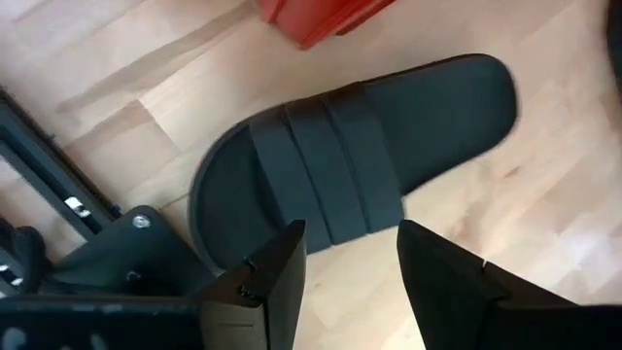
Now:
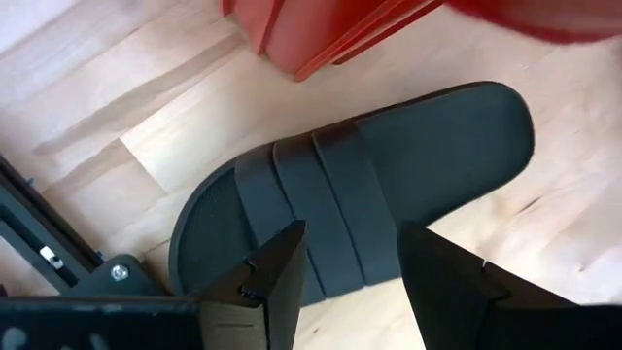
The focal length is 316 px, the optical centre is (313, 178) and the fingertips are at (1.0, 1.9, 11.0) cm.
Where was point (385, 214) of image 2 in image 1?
[389, 169]
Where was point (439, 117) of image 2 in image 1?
[435, 84]
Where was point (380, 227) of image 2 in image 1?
[383, 179]
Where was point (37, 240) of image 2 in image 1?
[64, 190]
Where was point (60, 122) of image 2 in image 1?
[81, 82]
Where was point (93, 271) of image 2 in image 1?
[115, 221]
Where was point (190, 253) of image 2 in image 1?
[209, 206]
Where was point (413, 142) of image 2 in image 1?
[412, 106]
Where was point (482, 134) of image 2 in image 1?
[473, 101]
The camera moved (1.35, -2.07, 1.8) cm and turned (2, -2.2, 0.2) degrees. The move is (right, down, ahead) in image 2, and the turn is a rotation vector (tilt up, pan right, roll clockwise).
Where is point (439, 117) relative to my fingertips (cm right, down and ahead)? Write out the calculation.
Same point in image 1: (435, 84)
Lens distortion: small
Without the rotation = (435, 84) rotated by (-2, 2.2, -0.2) degrees = (448, 94)
Disparity in y = 94 − 117 = -23 px
Pixels from centre = 94 − 178 = -84 px
Depth = (focal length × move down − pixels from centre × move ahead) ÷ disparity = (316 × (-2.07) − (-84) × 1.8) ÷ (-23) = (-654.12 − (-151.2)) ÷ (-23) = -502.92 ÷ (-23) = 21.9 cm
Right of the camera = (x − centre x) × depth ÷ focal length = (439 − 313) × 21.9 ÷ 316 = 8.7 cm
Down from the camera = (y − centre y) × depth ÷ focal length = (117 − 178) × 21.9 ÷ 316 = -4.2 cm
From the fingertips = (right, down, depth) − fingertips = (8.7, -4.2, 21.9) − (1.0, 1.9, 11.0) = (7.7, -6.1, 10.9) cm
Would the fingertips close on that exact spot? no
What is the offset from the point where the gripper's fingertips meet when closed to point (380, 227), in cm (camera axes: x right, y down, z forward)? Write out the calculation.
Same point in image 1: (383, 179)
Lens distortion: small
Without the rotation = (383, 179) rotated by (-2, 2.2, -0.2) degrees = (396, 190)
Disparity in y = 190 − 227 = -37 px
Pixels from centre = 190 − 178 = 12 px
Depth = (focal length × move down − pixels from centre × move ahead) ÷ disparity = (316 × (-2.07) − 12 × 1.8) ÷ (-37) = (-654.12 − 21.6) ÷ (-37) = -675.72 ÷ (-37) = 18.3 cm
Right of the camera = (x − centre x) × depth ÷ focal length = (380 − 313) × 18.3 ÷ 316 = 3.9 cm
Down from the camera = (y − centre y) × depth ÷ focal length = (227 − 178) × 18.3 ÷ 316 = 2.8 cm
From the fingertips = (right, down, depth) − fingertips = (3.9, 2.8, 18.3) − (1.0, 1.9, 11.0) = (2.9, 0.9, 7.3) cm
Would the fingertips close on that exact spot? no
